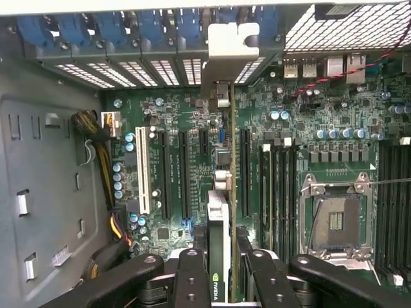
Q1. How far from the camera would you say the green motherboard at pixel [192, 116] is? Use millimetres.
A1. 257 mm.

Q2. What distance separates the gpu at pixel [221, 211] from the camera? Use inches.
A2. 5.5 in.

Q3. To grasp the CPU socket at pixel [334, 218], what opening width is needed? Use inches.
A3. 3.1 in.

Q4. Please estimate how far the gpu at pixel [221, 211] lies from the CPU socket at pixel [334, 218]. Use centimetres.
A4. 18.3 cm.

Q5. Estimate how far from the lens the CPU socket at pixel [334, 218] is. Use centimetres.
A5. 26.6 cm.

